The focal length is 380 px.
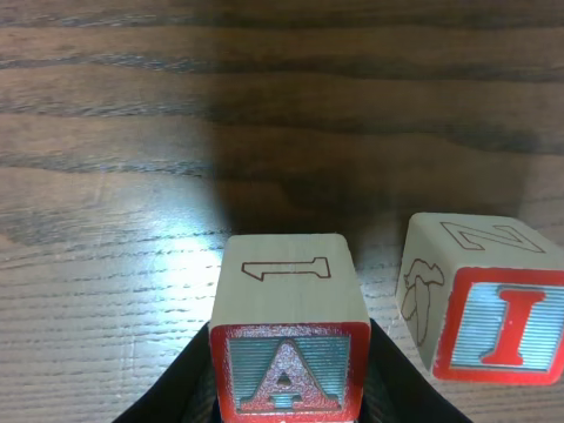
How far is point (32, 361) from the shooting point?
0.409ft

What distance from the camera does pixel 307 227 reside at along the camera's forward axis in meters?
0.107

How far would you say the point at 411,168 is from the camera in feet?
0.329

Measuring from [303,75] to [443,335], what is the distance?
6.8 centimetres

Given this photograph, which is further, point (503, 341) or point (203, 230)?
point (203, 230)

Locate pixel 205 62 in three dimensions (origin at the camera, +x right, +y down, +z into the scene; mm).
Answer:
(-19, -36, 92)

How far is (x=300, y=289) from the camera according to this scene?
0.079 metres

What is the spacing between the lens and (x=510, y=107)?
94mm

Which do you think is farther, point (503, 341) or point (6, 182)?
point (6, 182)

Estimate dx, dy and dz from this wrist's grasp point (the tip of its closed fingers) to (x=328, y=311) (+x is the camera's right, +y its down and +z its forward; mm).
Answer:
(9, -15, -22)

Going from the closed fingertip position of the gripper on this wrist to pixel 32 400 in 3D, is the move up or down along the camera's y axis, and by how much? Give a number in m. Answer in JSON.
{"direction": "down", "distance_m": 0.030}

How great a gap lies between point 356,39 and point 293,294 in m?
0.061

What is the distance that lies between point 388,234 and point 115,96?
0.080 metres

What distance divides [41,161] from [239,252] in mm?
59

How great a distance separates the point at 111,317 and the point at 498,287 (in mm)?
107

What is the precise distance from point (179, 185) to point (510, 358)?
0.090 metres

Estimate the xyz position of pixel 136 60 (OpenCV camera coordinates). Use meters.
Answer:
(-0.035, -0.037, 0.092)

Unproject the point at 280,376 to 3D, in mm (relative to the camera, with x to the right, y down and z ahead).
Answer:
(0, 33, 75)

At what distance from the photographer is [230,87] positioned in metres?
0.094

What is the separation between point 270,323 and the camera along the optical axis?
2.80 inches

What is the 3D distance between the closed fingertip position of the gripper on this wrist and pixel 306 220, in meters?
0.034

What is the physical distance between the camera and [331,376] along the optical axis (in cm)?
7.6

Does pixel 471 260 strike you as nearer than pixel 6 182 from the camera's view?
Yes

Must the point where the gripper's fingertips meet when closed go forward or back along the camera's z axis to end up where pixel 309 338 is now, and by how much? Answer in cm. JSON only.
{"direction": "back", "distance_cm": 2.3}

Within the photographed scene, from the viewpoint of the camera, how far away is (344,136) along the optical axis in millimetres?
98
